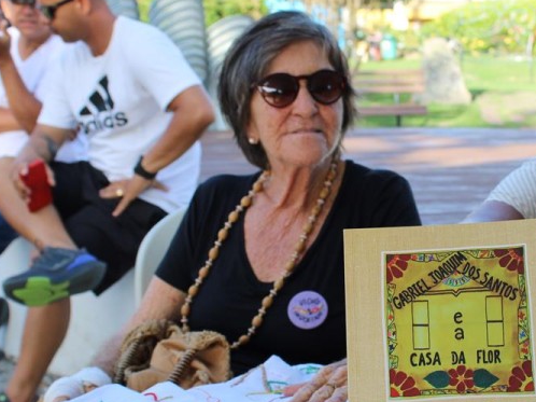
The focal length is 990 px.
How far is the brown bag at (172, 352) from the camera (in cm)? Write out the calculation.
Edge pixels: (120, 356), (230, 356)
Real size ~ 27.8 cm
Apparent size = 230 - 120 = 110 px
Depth = focal length * real size / apparent size = 990 * 27.8 / 110 = 250.2 cm
